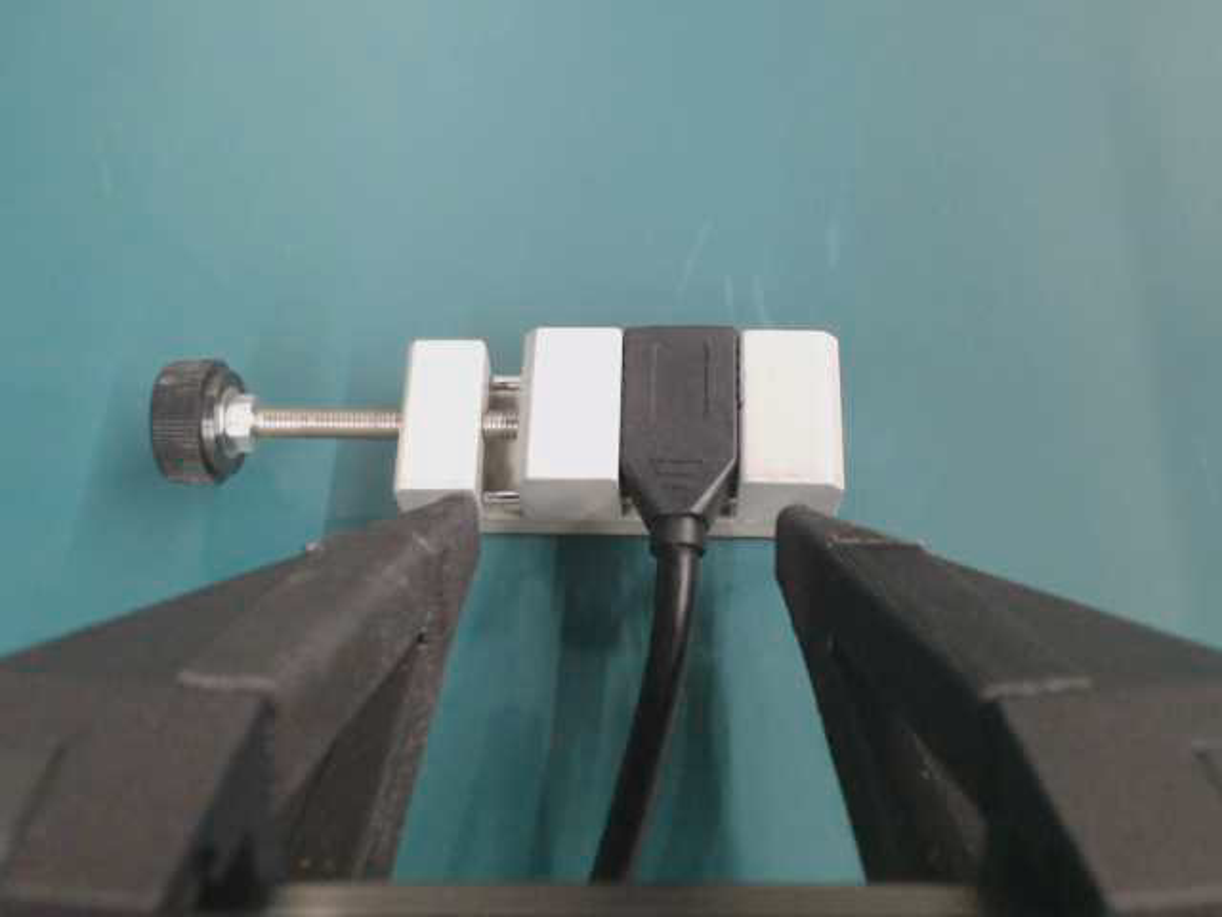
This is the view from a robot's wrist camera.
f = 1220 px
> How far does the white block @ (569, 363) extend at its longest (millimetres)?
32 millimeters
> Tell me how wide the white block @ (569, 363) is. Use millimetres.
16 millimeters
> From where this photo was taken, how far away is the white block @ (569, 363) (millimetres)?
199 millimeters
